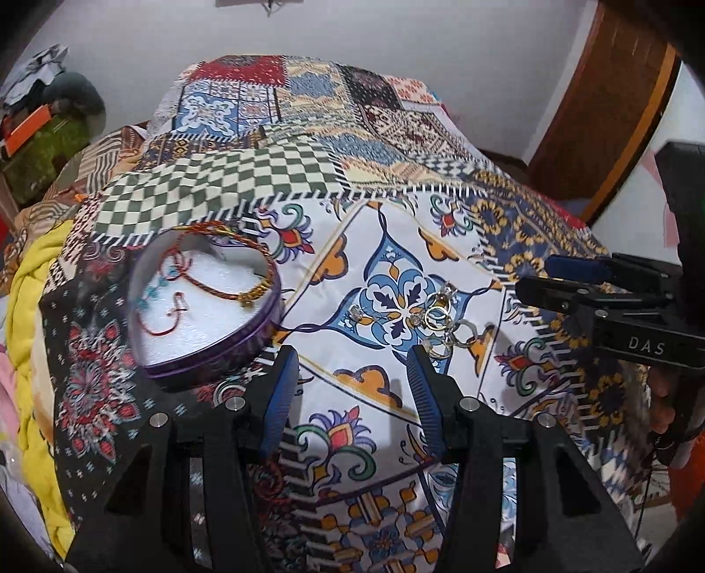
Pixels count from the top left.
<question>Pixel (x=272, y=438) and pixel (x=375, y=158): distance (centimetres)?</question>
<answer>Just about 29.4 cm.</answer>
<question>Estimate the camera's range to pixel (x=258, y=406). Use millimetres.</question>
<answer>I'd say 76 mm.</answer>
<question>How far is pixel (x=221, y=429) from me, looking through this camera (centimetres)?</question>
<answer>6.2 cm, roughly.</answer>
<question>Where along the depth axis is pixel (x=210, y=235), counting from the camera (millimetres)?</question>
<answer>Around 153 mm.</answer>
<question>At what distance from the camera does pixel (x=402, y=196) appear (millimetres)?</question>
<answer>221 mm or so.</answer>
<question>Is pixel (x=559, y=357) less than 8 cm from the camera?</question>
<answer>no</answer>
